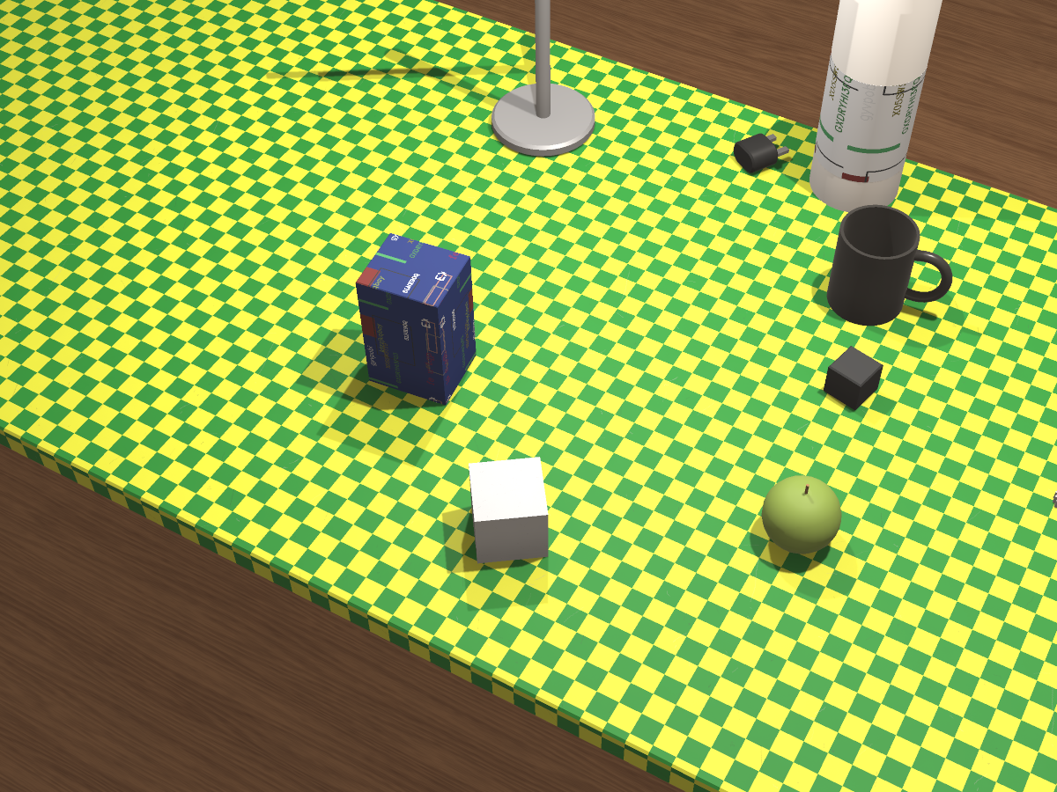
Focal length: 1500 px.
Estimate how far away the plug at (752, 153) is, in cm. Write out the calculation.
Actual span ≈ 4.1 cm
Edge pixels: (736, 160), (774, 145)
Span in the image = √((774 - 736)² + (160 - 145)²) = 41 px
Depth = focal length · actual span / span in the image = 1500 · 4.1 / 41 = 150.0 cm
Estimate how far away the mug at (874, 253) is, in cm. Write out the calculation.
Actual span ≈ 10.2 cm
Edge pixels: (854, 209), (900, 310)
Span in the image = √((900 - 854)² + (310 - 209)²) = 111 px
Depth = focal length · actual span / span in the image = 1500 · 10.2 / 111 = 137.8 cm
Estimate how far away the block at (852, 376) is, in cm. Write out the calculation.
Actual span ≈ 4.5 cm
Edge pixels: (839, 399), (866, 355)
Span in the image = √((866 - 839)² + (399 - 355)²) = 52 px
Depth = focal length · actual span / span in the image = 1500 · 4.5 / 52 = 129.8 cm
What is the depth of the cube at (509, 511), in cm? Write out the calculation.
Actual span ≈ 7.9 cm
Edge pixels: (505, 460), (514, 559)
Span in the image = √((514 - 505)² + (559 - 460)²) = 99 px
Depth = focal length · actual span / span in the image = 1500 · 7.9 / 99 = 119.7 cm
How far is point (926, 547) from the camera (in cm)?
121.6
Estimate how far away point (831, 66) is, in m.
1.384
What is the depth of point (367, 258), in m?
1.441
